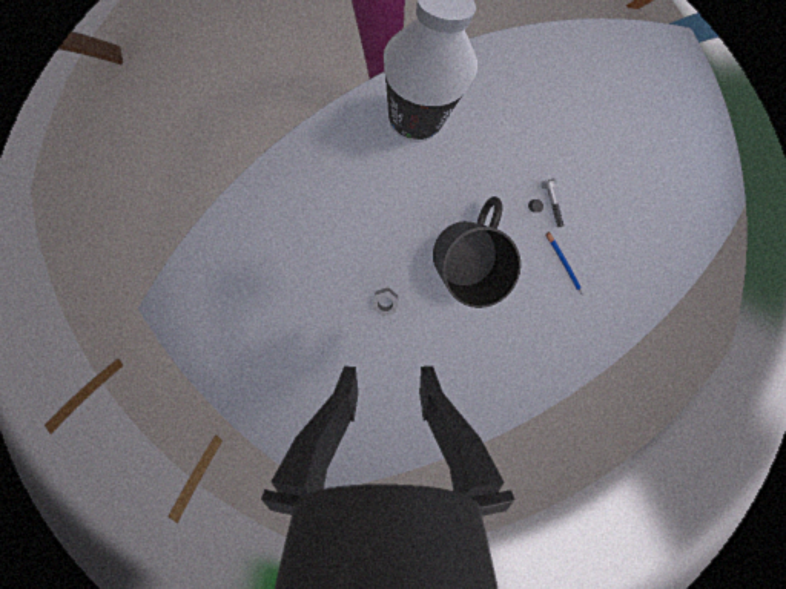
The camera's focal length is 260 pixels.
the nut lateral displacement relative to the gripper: Left: 0.005 metres
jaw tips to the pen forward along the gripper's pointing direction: 0.191 metres
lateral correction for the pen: Right
